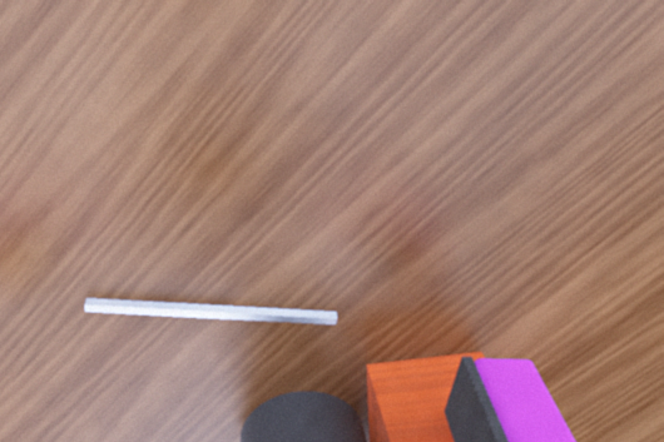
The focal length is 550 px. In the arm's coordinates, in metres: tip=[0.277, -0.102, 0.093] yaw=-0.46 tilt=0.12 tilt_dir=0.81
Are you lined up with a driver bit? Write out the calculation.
Driver bit: pixel (209, 311)
Going straight down, the gripper lands at: (207, 317)
Gap right in the picture ≈ 0.001 m
Gap up in the picture ≈ 0.003 m
Picture right, in the arm's axes = (cos(yaw), sin(yaw)) = (cos(-0.46), sin(-0.46)) = (0.896, -0.444)
Picture up, in the arm's axes = (-sin(yaw), cos(yaw)) = (0.444, 0.896)
Move = gap right × picture right + gap up × picture up = 0.001 × (0.896, -0.444) + 0.003 × (0.444, 0.896) = (0.002, 0.002) m
New position = tip + move = (0.277, -0.102) + (0.002, 0.002) = (0.279, -0.100) m
Distance to move = √(0.002² + 0.002²) = 0.003 m
Lined up (within 0.02 m)? 0.003 < 0.02, so yes
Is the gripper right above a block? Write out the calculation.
Block: pixel (411, 403)
Going straight down, the gripper lands at: (207, 317)
Gap right in the picture ≈ 0.051 m
Gap up in the picture ≈ -0.015 m
Picture right, in the arm's axes = (cos(yaw), sin(yaw)) = (cos(-0.46), sin(-0.46)) = (0.896, -0.444)
Picture up, in the arm's axes = (-sin(yaw), cos(yaw)) = (0.444, 0.896)
Move = gap right × picture right + gap up × picture up = 0.051 × (0.896, -0.444) + (-0.015) × (0.444, 0.896) = (0.039, -0.036) m
New position = tip + move = (0.277, -0.102) + (0.039, -0.036) = (0.316, -0.138) m
Distance to move = √(0.039² + (-0.036)²) = 0.053 m
Lined up (within 0.02 m)? 0.053 ≥ 0.02, so no
